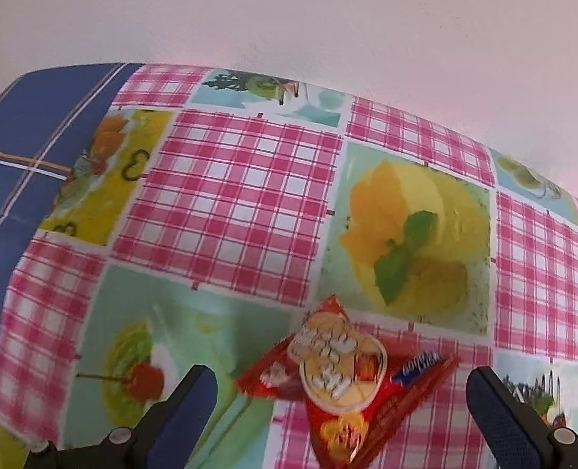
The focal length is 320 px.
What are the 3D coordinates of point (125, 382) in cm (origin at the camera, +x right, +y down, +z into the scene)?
(-9.1, 7.4, 14.3)

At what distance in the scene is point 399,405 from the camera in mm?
106

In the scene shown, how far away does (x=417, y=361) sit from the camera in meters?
0.12

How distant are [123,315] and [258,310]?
0.08 meters

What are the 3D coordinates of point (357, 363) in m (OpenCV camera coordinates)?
(0.025, 0.048, 0.111)

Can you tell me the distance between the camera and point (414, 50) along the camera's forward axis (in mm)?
200

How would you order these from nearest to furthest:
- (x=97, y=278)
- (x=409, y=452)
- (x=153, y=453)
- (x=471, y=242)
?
1. (x=153, y=453)
2. (x=409, y=452)
3. (x=97, y=278)
4. (x=471, y=242)

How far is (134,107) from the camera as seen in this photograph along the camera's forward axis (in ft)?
0.77

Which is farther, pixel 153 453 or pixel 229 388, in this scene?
pixel 229 388

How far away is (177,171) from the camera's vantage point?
208 millimetres

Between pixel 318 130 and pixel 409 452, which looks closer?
pixel 409 452

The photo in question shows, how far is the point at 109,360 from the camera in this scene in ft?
0.48

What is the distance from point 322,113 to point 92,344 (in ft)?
0.72

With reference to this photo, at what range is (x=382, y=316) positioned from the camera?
0.566ft

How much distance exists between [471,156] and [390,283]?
14.0cm

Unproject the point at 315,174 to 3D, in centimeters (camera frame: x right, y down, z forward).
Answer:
(1.7, -4.0, 21.0)

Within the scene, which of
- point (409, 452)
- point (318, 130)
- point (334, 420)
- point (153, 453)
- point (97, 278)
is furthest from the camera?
point (318, 130)

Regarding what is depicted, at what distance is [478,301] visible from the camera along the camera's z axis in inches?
7.08

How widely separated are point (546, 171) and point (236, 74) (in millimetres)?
298

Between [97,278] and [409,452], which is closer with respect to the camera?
[409,452]

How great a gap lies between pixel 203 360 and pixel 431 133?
0.767 ft

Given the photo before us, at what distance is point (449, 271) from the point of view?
0.19 m

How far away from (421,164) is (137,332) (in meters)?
0.22
